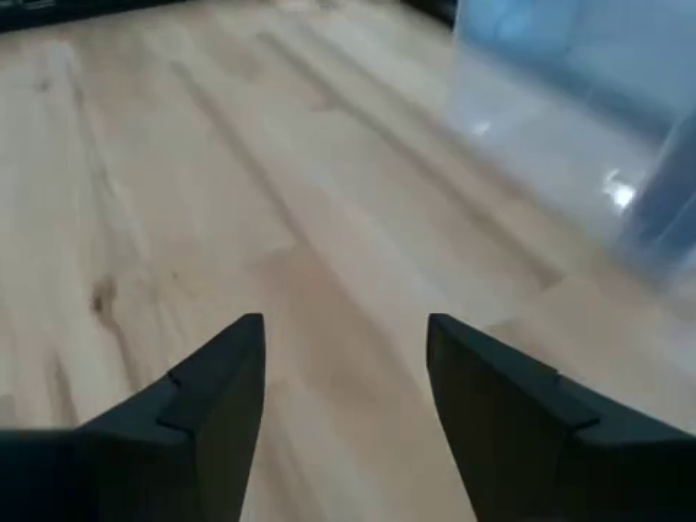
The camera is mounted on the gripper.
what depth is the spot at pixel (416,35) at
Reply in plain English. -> Along the camera's viewing axis, the spot at pixel (416,35) is 55.5 cm out.
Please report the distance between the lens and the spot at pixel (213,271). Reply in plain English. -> The spot at pixel (213,271) lies at roughly 29.0 cm from the camera.
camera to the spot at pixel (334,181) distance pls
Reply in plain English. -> The spot at pixel (334,181) sits 35.9 cm from the camera.
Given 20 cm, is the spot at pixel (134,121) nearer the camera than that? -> no
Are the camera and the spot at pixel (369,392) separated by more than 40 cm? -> no
